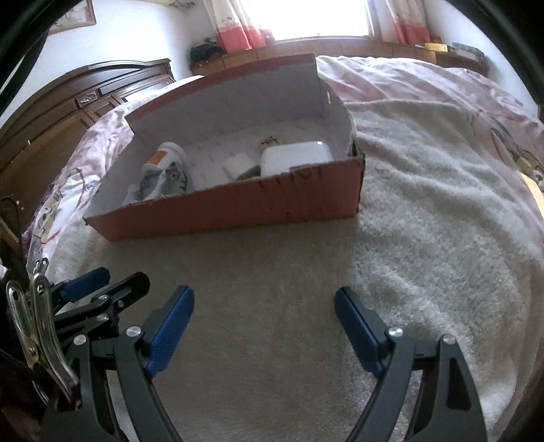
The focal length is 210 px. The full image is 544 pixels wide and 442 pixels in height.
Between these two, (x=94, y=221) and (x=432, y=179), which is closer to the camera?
(x=432, y=179)

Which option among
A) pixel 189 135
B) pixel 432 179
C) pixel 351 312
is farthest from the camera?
pixel 189 135

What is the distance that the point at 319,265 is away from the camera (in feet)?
0.43

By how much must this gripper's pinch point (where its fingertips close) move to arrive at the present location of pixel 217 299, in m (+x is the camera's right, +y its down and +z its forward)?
(-0.032, 0.009, 0.005)

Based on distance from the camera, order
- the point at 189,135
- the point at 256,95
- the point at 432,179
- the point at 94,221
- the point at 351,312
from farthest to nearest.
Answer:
the point at 189,135
the point at 256,95
the point at 94,221
the point at 432,179
the point at 351,312

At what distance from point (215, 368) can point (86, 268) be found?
220 millimetres

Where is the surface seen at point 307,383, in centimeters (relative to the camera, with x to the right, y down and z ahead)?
(2.5, 8.5, 9.3)

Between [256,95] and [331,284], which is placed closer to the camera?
[331,284]

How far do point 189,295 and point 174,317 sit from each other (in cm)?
2.1

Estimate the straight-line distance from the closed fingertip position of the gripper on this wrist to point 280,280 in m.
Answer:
0.01

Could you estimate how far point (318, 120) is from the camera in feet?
0.74

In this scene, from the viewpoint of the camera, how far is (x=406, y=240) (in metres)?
0.12

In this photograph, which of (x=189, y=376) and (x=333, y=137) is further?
(x=333, y=137)

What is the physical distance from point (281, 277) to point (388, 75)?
16.76 inches

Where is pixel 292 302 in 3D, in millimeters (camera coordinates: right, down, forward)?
(18, 43, 123)

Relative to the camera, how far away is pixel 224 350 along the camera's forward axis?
0.374 feet

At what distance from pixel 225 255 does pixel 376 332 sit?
11.6cm

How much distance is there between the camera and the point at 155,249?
178 millimetres

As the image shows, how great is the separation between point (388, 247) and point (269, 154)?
0.11 metres

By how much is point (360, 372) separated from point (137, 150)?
0.36 metres

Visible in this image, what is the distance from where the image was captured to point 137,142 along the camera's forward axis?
0.26 m

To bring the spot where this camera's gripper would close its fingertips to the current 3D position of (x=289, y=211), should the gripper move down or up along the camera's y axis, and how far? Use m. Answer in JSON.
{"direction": "up", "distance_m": 0.051}

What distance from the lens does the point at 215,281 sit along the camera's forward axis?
14.4cm

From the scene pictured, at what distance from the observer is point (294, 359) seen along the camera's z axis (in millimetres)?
103

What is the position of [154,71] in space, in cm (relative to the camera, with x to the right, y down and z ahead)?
(-94.0, -139.6, 121.8)

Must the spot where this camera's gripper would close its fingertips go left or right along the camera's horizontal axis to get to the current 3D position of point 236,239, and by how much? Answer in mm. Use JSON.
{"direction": "left", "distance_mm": 22}

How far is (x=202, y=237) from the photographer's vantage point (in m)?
0.17
